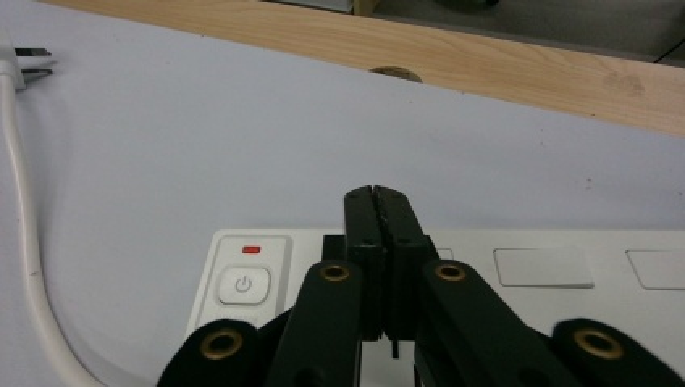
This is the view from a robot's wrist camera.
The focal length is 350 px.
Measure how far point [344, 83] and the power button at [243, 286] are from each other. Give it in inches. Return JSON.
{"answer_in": 5.9}
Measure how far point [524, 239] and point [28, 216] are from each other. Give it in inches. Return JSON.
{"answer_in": 8.8}
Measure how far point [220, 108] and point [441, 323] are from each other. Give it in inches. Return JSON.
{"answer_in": 7.9}
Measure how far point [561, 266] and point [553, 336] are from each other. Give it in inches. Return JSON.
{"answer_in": 2.9}
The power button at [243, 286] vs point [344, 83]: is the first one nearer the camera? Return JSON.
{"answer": true}
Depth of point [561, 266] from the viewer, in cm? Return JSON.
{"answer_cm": 11.8}
